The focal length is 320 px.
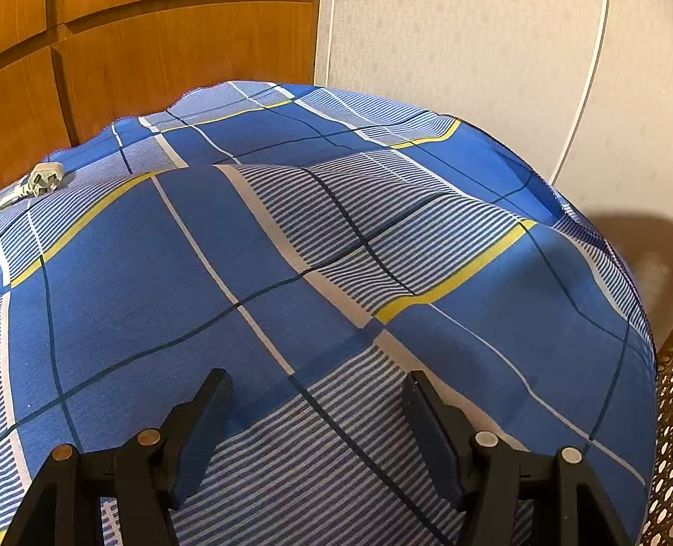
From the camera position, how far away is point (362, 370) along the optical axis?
4.91 inches

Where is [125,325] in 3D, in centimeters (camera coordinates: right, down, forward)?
(-10.0, 2.4, 12.4)

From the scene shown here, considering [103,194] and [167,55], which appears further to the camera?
[167,55]

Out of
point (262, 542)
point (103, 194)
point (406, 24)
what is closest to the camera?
point (262, 542)

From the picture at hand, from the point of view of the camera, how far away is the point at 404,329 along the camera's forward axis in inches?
5.44

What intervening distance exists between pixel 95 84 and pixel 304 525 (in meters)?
0.458

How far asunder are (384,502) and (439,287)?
11.0cm

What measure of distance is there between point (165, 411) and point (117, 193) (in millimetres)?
136

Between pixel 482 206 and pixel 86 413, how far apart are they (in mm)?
241

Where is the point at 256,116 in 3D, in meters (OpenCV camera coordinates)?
(-0.086, -0.177, 0.315)

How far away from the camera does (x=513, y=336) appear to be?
140mm

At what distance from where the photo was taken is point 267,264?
0.162 meters

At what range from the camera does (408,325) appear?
0.457 ft

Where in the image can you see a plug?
(43,178)

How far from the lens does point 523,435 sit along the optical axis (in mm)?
100

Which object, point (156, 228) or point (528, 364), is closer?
point (528, 364)

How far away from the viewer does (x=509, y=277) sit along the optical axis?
0.544ft

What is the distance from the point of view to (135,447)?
60 millimetres
